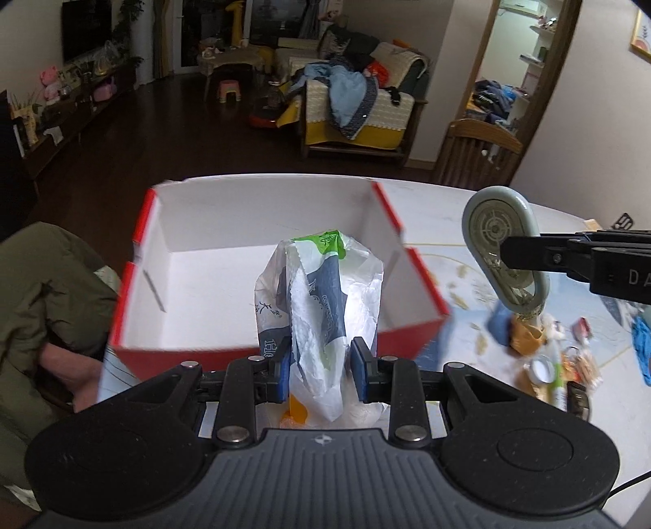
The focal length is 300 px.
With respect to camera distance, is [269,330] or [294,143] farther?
[294,143]

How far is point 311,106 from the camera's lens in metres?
1.665

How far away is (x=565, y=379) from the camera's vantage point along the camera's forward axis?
12.24 inches

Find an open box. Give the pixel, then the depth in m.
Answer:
[252, 261], 0.400 m

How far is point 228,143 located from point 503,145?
6.073 feet

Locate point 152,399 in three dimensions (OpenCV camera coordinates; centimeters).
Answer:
(-4.8, 3.6, 7.1)

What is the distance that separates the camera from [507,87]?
274.5cm

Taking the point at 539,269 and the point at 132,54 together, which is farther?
the point at 132,54

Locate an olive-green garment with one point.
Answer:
[45, 293]

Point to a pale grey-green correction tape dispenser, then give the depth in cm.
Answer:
(494, 222), 15.2 cm

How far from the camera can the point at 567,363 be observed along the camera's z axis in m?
0.327

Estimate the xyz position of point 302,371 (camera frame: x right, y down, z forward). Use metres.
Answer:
(-0.008, 0.040, 0.118)

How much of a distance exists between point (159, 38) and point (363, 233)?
4.696 metres

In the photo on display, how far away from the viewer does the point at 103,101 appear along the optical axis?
229.1cm

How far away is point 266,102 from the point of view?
244.3 cm

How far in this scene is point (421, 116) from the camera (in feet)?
6.249

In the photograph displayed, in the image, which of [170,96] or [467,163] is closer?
[467,163]

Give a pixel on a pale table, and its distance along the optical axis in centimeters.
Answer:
[447,204], 57.8 centimeters

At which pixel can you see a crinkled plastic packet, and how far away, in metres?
(321,300), 0.134 metres

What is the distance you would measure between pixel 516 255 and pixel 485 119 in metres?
3.677

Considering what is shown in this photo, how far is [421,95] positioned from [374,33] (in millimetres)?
1370

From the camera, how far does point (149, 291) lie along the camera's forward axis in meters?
0.284
